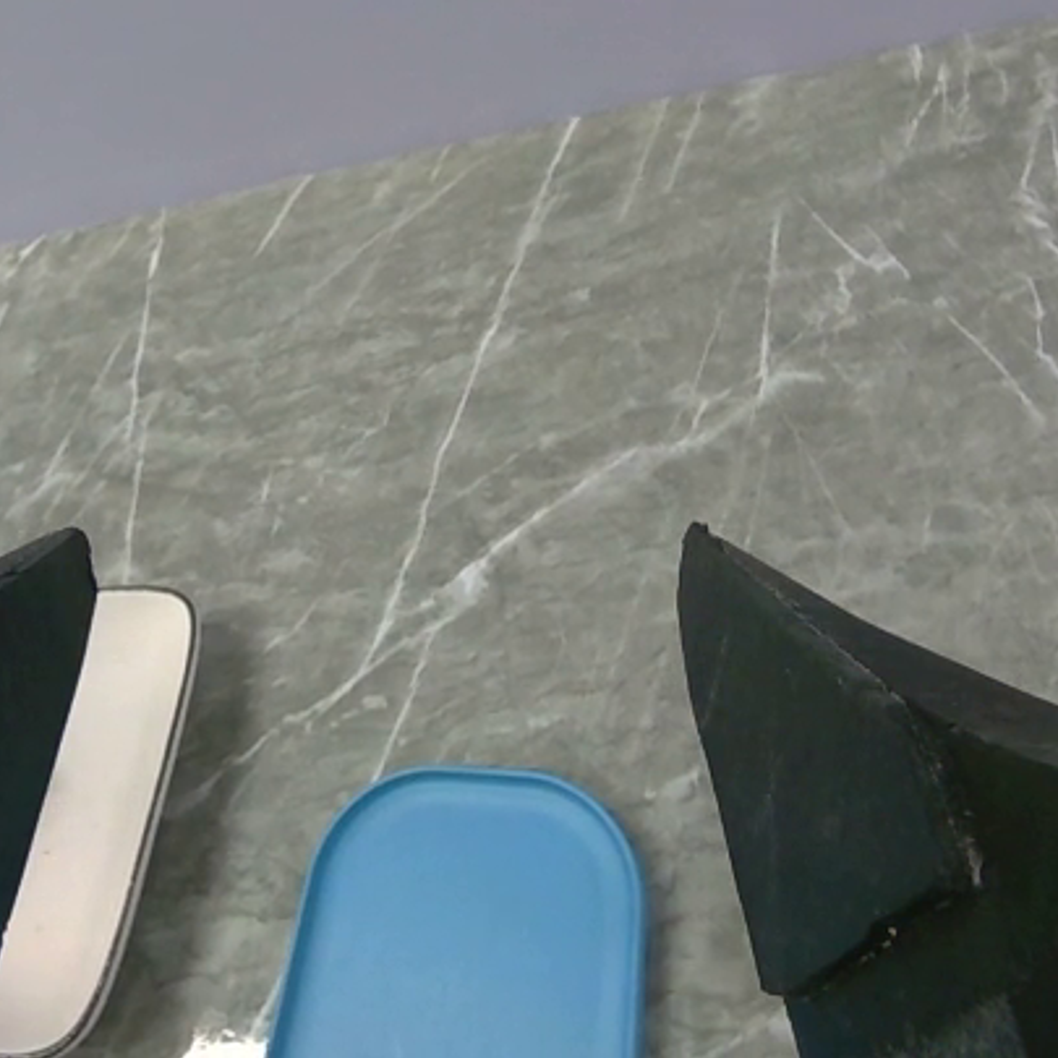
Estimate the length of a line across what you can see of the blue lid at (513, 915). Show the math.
True size ≈ 10.3 cm
Edge pixels: (301, 915), (643, 915)
Size in pixels = 643 - 301 = 342 px
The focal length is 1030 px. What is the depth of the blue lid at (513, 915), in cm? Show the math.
Depth = focal length * true size / size in pixels = 1030 * 10.3 / 342 = 31.0 cm
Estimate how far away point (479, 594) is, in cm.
36.9
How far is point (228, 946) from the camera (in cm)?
31.8
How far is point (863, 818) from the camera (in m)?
0.09
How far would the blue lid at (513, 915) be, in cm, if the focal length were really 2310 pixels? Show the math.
Depth = focal length * true size / size in pixels = 2310 * 10.3 / 342 = 69.6 cm
